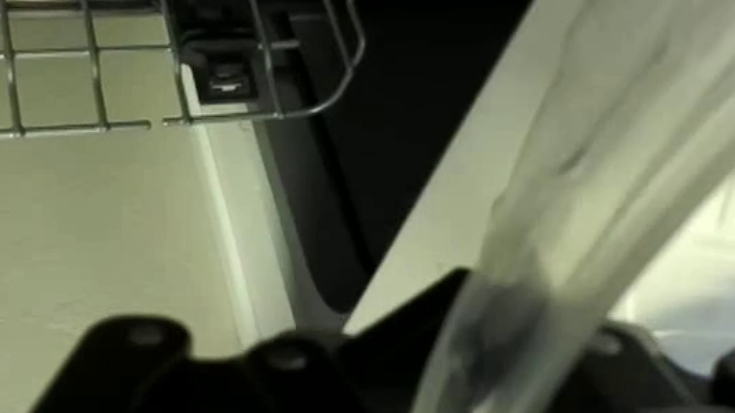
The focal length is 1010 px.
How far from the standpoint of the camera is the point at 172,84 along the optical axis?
542mm

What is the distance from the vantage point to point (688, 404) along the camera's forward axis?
11.8cm

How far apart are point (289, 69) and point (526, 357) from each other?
420 mm

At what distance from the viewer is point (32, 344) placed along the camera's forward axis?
54.6cm

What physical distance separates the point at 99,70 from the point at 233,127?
0.375 feet

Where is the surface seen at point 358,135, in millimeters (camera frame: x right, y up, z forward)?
(-5, 36, 516)

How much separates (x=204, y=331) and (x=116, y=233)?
0.08m

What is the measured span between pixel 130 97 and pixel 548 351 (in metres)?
0.44

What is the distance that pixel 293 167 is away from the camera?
1.770 ft

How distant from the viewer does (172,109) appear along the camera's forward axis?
0.55m

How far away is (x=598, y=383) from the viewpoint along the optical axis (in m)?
0.12

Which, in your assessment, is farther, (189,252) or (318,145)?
(189,252)

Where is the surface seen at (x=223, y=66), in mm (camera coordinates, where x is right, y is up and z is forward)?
(-74, 71, 512)

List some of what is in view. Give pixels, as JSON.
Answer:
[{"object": "clear plastic container", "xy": [695, 83]}]

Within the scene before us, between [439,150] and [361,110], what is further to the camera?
[361,110]

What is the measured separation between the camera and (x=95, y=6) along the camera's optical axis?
51.8 cm

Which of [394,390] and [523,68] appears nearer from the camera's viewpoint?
[394,390]

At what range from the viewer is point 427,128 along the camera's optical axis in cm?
45.7
